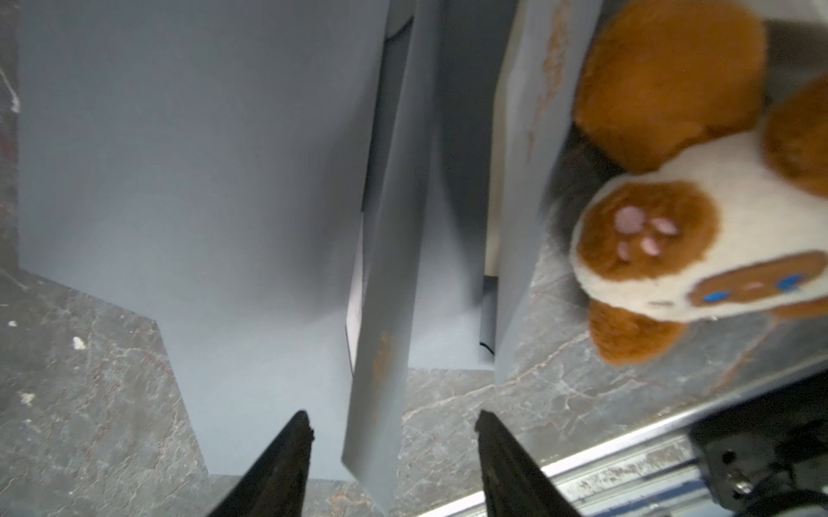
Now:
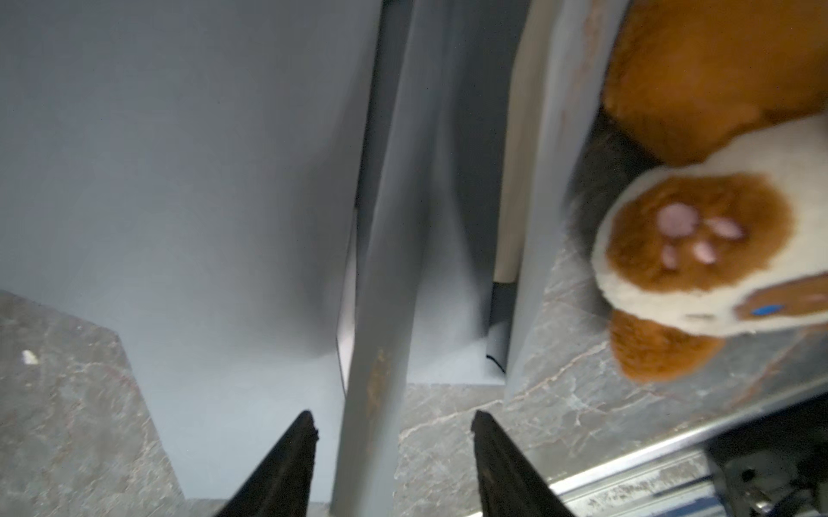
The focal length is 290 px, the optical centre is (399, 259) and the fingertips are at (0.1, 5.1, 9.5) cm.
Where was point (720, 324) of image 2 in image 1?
[680, 310]
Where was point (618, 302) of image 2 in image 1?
[593, 292]
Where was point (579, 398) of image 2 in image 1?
[567, 383]
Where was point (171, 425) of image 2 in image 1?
[200, 406]
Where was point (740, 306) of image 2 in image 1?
[691, 293]
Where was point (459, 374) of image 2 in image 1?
[455, 360]
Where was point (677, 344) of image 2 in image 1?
[646, 329]
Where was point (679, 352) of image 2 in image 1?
[647, 336]
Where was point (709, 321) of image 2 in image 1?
[669, 308]
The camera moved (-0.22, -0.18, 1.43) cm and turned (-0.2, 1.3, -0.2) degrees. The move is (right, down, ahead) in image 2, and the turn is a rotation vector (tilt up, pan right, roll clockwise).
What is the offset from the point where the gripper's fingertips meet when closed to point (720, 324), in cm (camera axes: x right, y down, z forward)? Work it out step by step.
Match in image 1: (680, 310)
Lens distortion: small
With the camera's turn undone = (680, 310) rotated by (0.2, -1.3, 0.2) degrees = (667, 309)
Shift in x = 667 - 720 = -53 px
Pixels from centre = 667 - 399 = 268 px
Depth = (focal length * move right - pixels from centre * move ahead) / shift = (290 * (-0.22) - 268 * 1.43) / (-53) = (-63.8 - 383.24) / (-53) = -447.04 / (-53) = 8.4 cm
Right of the camera = (x - centre x) * depth / focal length = (720 - 399) * 8.4 / 290 = 9.3 cm
Down from the camera = (y - centre y) * depth / focal length = (324 - 259) * 8.4 / 290 = 1.9 cm
From the fingertips = (right, down, depth) - fingertips = (9.3, 1.9, 8.4) - (0.1, 5.1, 9.5) = (9.2, -3.2, -1.1) cm
Is that point where the fingertips would close? no
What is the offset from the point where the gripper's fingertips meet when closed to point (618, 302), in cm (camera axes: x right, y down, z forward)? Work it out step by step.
Match in image 1: (593, 292)
Lens distortion: small
With the camera's turn undone = (593, 292) rotated by (0.2, -1.3, 0.2) degrees = (583, 291)
Shift in x = 583 - 618 = -35 px
Pixels from centre = 583 - 399 = 184 px
Depth = (focal length * move right - pixels from centre * move ahead) / shift = (290 * (-0.22) - 184 * 1.43) / (-35) = (-63.8 - 263.12) / (-35) = -326.92 / (-35) = 9.3 cm
Right of the camera = (x - centre x) * depth / focal length = (618 - 399) * 9.3 / 290 = 7.0 cm
Down from the camera = (y - centre y) * depth / focal length = (302 - 259) * 9.3 / 290 = 1.4 cm
From the fingertips = (right, down, depth) - fingertips = (7.0, 1.4, 9.3) - (0.1, 5.1, 9.5) = (6.9, -3.7, -0.2) cm
Is that point where the fingertips would close? no
